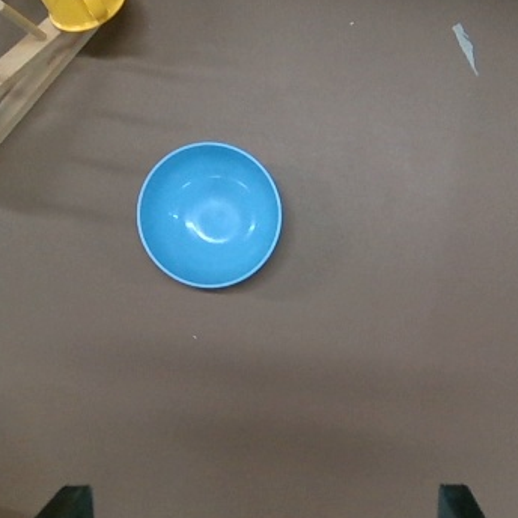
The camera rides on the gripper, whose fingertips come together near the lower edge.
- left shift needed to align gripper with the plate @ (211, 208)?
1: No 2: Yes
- 2
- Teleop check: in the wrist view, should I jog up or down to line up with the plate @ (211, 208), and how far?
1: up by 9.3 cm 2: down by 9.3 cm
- 1
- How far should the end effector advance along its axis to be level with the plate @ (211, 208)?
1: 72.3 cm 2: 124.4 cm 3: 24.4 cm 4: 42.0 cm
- 4
